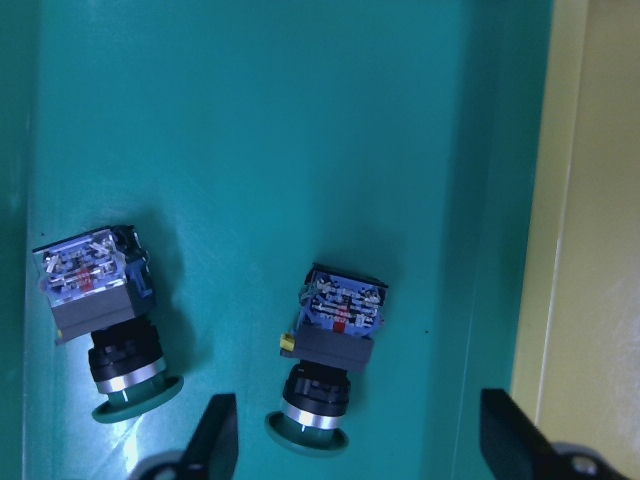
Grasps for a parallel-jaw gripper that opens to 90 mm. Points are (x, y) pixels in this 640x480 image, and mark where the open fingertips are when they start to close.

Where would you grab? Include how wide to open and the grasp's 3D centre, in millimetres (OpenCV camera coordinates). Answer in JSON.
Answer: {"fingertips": [[257, 333], [380, 364]], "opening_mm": 59, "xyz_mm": [-1, 51, 217]}

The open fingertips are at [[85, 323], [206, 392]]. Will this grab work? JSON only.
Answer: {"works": false, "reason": "finger_hits_object"}

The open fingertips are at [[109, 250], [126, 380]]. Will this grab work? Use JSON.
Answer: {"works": false, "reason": "too_narrow"}

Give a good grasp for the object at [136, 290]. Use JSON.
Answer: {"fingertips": [[54, 336], [181, 295]]}

